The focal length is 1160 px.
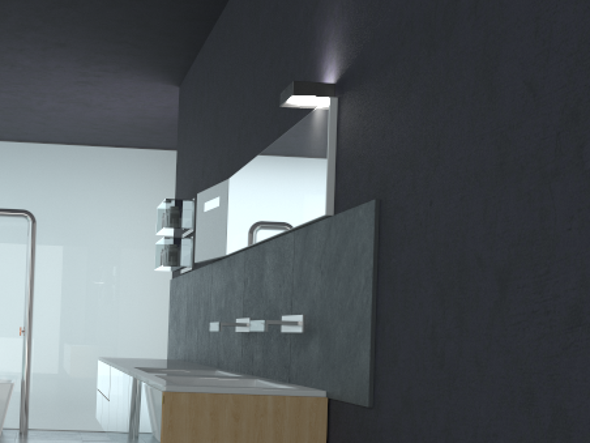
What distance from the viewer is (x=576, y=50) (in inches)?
118

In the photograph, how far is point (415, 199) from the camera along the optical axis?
13.6 feet

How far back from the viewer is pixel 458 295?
12.0 feet

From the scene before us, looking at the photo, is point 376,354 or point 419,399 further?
point 376,354

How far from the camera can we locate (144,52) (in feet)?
33.7

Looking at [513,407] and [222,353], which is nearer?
[513,407]

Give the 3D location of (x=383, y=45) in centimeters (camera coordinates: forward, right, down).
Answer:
(465, 33, -68)

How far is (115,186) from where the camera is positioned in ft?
50.0

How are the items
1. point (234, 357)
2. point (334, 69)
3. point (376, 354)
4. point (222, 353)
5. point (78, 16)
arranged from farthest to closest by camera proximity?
point (78, 16)
point (222, 353)
point (234, 357)
point (334, 69)
point (376, 354)

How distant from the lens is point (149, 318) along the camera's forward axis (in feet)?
49.8

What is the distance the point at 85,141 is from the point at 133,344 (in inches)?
108

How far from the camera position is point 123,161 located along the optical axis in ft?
50.2

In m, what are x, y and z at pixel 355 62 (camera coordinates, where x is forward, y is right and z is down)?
(5.04, 0.25, -0.67)

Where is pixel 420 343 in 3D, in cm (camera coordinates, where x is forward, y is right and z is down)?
(399, 42, 41)

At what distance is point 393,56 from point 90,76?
282 inches

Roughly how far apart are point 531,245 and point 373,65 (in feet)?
5.78

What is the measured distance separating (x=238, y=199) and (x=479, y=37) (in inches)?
160

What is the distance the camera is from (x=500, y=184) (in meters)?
3.41

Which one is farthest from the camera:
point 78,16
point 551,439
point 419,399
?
point 78,16

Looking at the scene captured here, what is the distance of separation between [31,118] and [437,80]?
10098mm

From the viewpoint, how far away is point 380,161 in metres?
4.59

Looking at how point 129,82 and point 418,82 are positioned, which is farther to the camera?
point 129,82

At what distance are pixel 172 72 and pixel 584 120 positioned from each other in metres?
8.38
